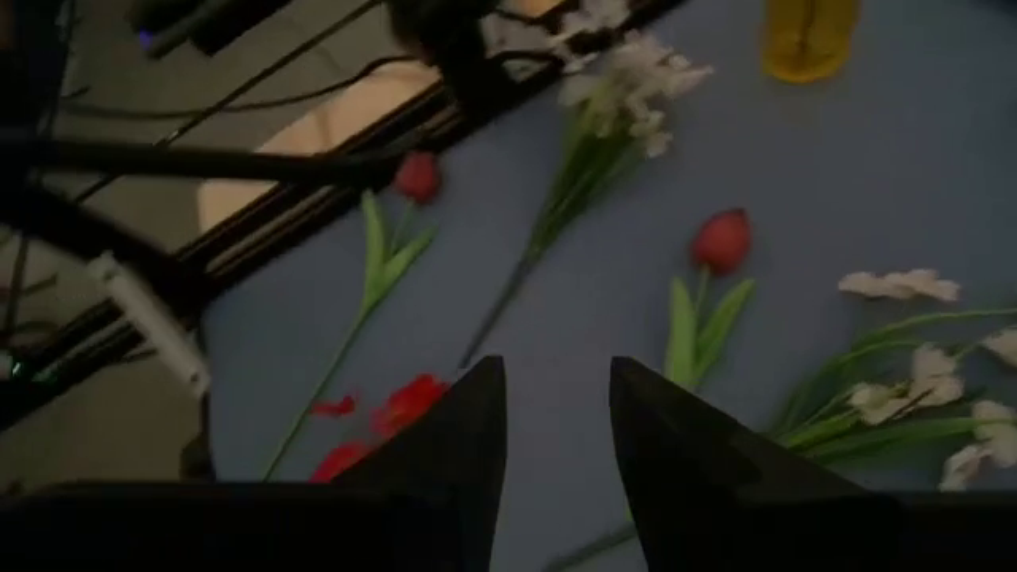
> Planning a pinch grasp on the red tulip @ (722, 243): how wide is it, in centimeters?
I'd say 3.4 cm.
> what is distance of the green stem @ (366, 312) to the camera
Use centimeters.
Looks like 44.7 cm.
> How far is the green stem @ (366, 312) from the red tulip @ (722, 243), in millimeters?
Just about 290 mm.
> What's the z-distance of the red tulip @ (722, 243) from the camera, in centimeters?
The red tulip @ (722, 243) sits about 34.1 cm away.
